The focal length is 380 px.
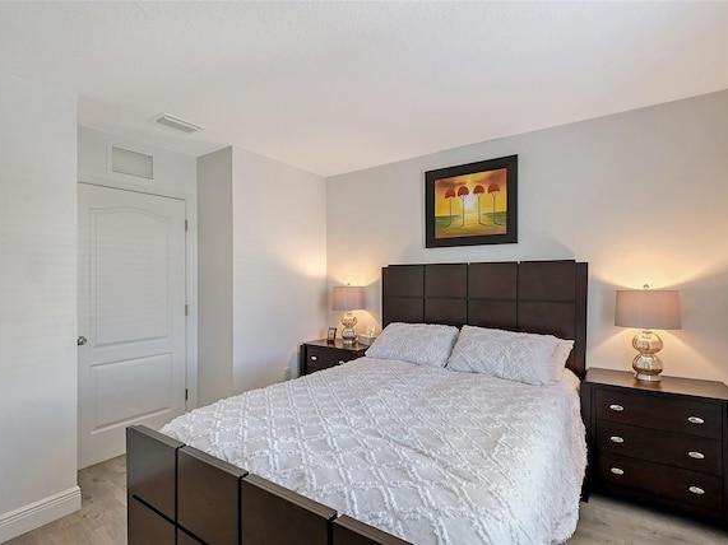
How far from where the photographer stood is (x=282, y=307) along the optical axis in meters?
3.72

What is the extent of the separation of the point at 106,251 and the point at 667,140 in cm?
407

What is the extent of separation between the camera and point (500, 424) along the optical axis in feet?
5.57

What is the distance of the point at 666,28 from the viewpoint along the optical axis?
1.74 m

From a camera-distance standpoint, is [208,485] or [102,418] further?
[102,418]

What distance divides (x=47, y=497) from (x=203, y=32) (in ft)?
8.84

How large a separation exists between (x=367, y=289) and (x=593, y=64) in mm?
2563

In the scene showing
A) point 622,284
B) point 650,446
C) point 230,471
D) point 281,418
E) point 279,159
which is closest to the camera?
point 230,471

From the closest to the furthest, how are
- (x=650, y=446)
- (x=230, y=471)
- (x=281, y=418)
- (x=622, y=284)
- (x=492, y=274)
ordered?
(x=230, y=471) → (x=281, y=418) → (x=650, y=446) → (x=622, y=284) → (x=492, y=274)

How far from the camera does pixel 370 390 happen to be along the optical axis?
7.28 ft

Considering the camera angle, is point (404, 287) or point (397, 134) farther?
point (404, 287)

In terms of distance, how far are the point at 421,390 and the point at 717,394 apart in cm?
162

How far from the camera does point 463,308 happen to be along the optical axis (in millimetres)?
3228

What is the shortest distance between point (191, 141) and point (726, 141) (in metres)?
3.75

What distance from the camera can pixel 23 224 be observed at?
2.17m

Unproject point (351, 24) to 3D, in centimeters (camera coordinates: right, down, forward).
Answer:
(-6, -112, 173)

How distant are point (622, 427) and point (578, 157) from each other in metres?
1.86

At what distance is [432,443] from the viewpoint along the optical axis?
1489mm

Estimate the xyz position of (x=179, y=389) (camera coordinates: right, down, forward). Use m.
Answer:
(-1.66, 1.05, 3.46)

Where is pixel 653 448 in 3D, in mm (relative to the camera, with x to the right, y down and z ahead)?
(1663, 1014, 2171)

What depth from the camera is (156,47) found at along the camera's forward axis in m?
1.89

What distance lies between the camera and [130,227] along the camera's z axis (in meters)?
3.12

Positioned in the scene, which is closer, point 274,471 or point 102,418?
point 274,471
